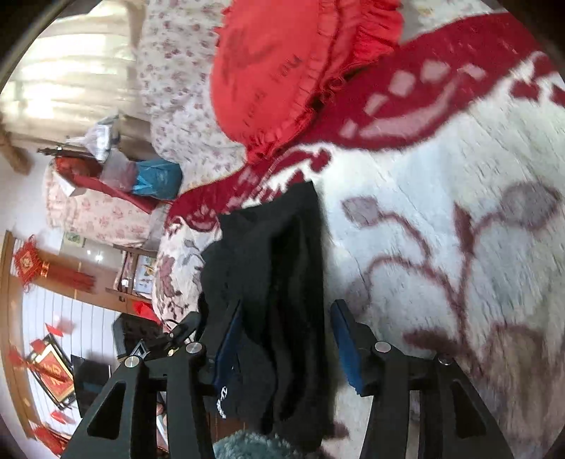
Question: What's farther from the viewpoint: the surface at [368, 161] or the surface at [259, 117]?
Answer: The surface at [259, 117]

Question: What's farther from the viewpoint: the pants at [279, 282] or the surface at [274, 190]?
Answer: The surface at [274, 190]

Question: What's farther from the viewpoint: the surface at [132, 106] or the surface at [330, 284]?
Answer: The surface at [132, 106]

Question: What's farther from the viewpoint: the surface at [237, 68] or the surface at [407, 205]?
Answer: The surface at [237, 68]

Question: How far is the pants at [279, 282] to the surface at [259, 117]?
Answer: 227 millimeters

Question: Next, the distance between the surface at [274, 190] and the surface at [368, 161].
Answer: 115 millimeters

